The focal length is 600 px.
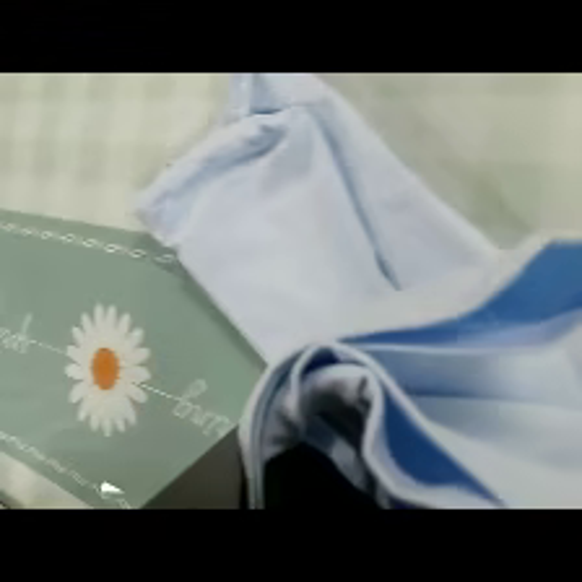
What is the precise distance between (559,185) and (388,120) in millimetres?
122

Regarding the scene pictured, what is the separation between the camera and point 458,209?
1.269ft

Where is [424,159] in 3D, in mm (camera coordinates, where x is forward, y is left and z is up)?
(400, -116, 110)

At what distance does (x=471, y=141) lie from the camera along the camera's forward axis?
15.06 inches

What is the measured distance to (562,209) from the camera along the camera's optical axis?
1.149ft

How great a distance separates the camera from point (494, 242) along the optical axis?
0.37 metres

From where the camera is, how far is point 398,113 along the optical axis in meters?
0.41

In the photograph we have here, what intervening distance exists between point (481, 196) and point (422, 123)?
6.7 centimetres

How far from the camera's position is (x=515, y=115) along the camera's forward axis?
0.37 meters

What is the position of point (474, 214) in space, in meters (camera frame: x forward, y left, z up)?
(0.381, -0.141, 0.070)

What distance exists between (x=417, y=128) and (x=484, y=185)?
63 mm

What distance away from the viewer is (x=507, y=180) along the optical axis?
0.37 meters

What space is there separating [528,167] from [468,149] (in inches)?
1.55

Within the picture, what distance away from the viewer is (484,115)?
37.8cm

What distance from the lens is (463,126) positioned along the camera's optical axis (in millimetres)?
386

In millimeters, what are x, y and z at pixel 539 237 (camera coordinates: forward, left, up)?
(356, -171, 51)

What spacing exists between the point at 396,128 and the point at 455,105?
41mm

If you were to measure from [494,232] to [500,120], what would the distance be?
7.0cm
